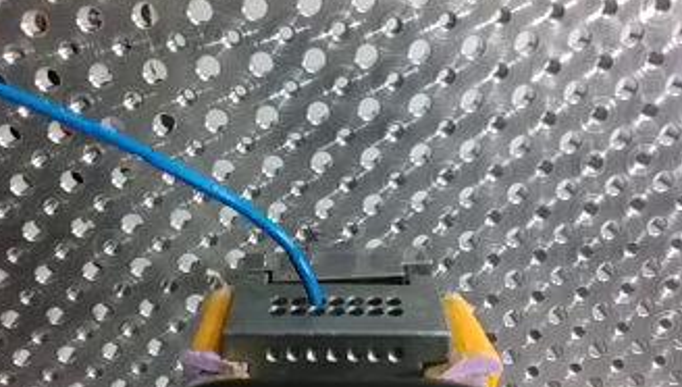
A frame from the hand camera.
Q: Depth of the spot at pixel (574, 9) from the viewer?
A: 237 mm
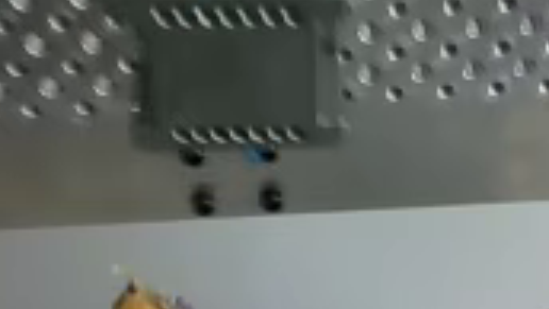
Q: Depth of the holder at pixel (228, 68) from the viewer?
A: 197 mm
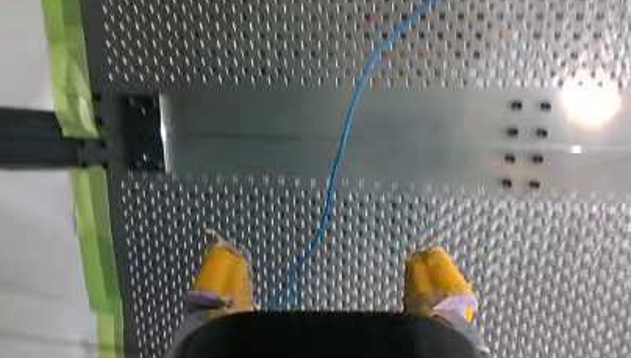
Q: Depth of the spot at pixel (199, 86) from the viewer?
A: 573 mm
